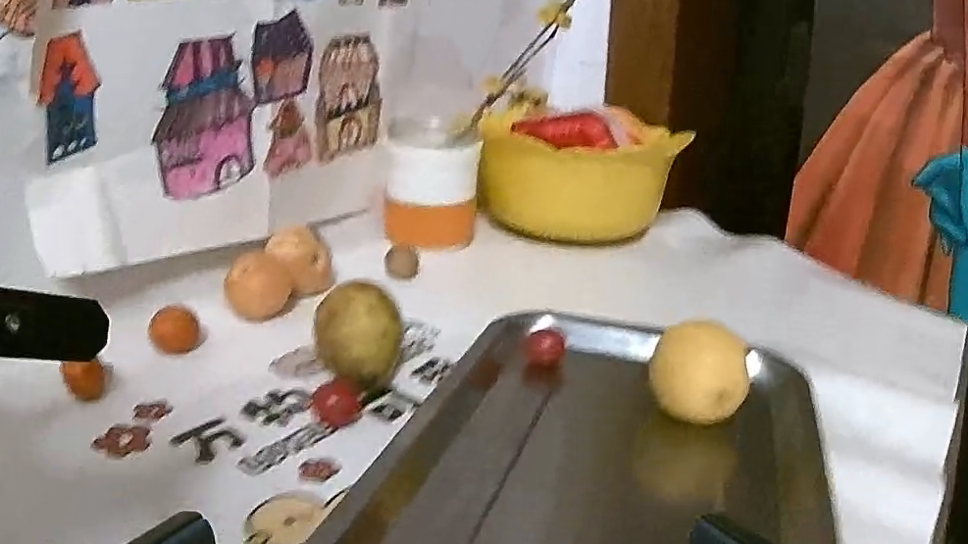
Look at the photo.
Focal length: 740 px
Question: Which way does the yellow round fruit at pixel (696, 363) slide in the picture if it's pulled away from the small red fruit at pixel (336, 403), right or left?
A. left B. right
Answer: B.

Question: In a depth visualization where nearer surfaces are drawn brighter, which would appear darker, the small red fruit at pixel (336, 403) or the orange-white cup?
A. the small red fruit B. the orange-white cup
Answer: B.

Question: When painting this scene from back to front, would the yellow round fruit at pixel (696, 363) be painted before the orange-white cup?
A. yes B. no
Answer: B.

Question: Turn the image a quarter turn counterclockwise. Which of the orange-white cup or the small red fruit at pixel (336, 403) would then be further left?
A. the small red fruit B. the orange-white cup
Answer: B.

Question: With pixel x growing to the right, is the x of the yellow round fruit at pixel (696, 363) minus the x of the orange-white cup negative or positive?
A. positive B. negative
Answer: A.

